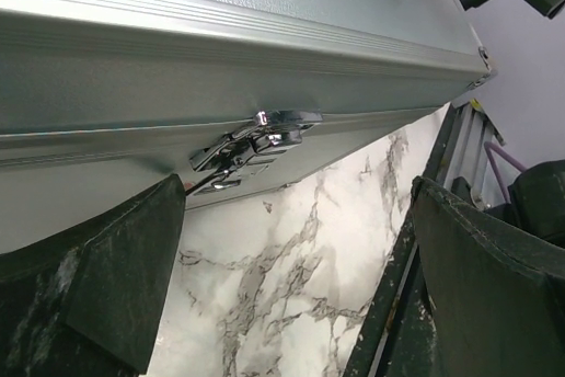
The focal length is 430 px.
What is the separation between the fingertips and the small chrome latch @ <246, 151>? -> 30mm
